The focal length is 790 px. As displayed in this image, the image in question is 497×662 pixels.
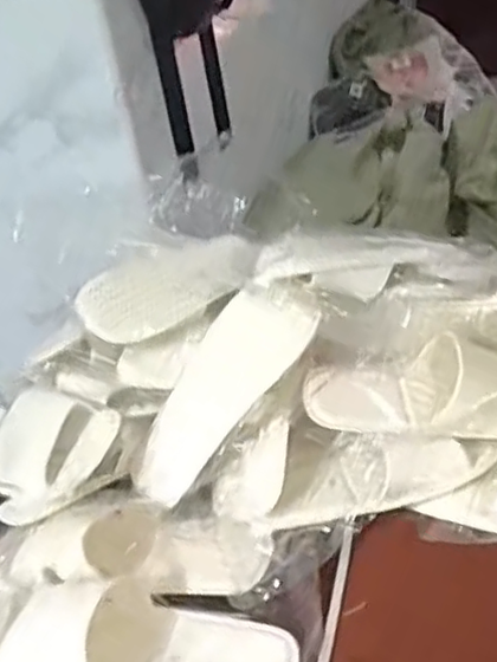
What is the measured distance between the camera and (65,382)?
924mm

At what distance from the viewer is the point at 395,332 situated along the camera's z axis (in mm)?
820

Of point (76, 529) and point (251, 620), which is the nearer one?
point (251, 620)

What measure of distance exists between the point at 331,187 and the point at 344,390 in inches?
50.30

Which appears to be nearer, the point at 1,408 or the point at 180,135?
the point at 1,408

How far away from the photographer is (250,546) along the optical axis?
0.753 meters

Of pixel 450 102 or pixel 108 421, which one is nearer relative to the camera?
pixel 108 421

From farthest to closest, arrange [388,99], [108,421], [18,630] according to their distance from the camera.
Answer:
[388,99]
[108,421]
[18,630]

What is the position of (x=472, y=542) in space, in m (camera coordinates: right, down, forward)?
(0.211, 0.199, 0.725)

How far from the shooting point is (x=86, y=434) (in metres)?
0.848

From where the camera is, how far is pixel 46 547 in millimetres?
773

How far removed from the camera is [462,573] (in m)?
0.708

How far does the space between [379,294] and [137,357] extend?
0.295 m

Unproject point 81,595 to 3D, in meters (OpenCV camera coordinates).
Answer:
(-0.136, 0.219, 0.677)

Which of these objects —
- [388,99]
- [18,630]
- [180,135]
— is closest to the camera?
[18,630]

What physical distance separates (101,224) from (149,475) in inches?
42.13

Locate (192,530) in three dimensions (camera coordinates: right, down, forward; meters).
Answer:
(-0.052, 0.194, 0.782)

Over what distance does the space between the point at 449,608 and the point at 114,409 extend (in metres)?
0.398

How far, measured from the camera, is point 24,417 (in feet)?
2.851

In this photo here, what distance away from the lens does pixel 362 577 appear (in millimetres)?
721

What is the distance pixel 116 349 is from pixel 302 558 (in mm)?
338

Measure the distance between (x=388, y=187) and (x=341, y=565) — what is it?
1.429 meters

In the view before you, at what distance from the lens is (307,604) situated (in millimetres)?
700
